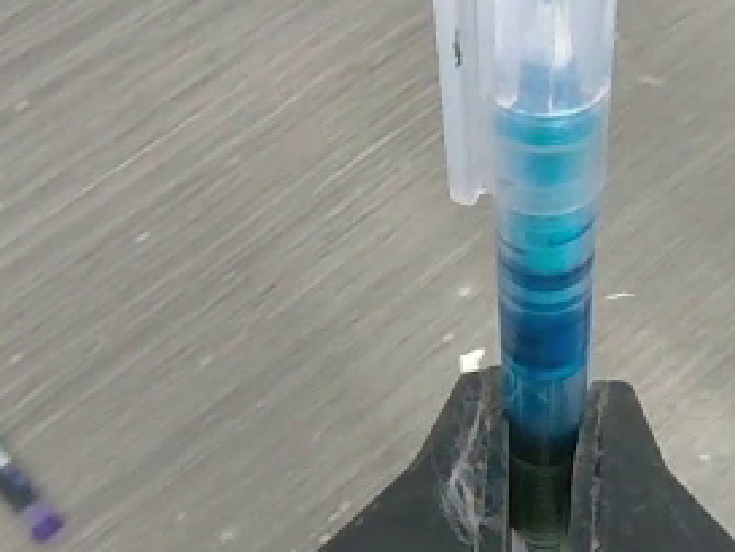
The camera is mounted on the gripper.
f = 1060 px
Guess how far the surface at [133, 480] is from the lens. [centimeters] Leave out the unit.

38.8

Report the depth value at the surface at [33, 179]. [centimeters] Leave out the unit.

41.8

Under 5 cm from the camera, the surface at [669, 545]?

nope

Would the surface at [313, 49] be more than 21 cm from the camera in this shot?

yep

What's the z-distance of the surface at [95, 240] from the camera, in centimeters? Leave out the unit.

41.2

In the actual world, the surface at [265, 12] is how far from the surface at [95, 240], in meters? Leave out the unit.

0.113

